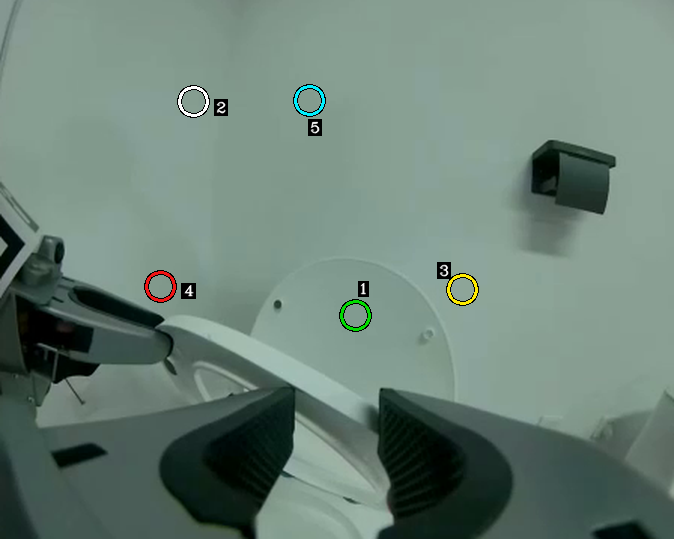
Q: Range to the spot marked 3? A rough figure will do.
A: around 52 centimetres
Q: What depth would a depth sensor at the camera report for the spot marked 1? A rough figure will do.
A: around 34 centimetres
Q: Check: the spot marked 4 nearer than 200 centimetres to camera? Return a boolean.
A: true
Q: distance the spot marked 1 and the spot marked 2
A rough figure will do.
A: around 93 centimetres
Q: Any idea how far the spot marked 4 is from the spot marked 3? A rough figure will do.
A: around 93 centimetres
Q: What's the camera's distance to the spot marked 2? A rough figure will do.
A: around 64 centimetres
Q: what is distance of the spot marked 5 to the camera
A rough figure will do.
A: around 61 centimetres
